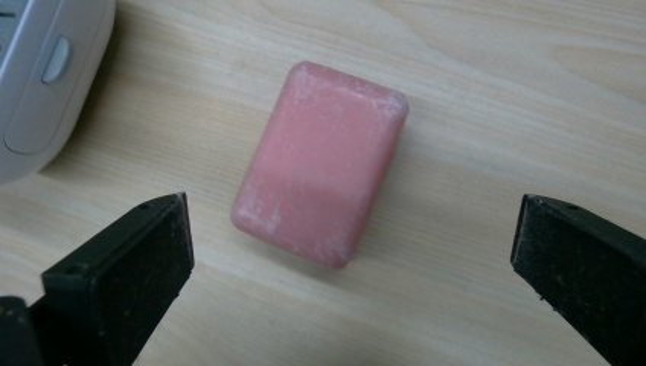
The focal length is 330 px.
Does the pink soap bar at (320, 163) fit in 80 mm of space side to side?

yes

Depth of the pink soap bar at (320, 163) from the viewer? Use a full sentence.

From where the picture was taken, the pink soap bar at (320, 163) is about 13 cm away.

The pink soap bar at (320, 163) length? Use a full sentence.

Along its longest axis, the pink soap bar at (320, 163) measures 7 cm.

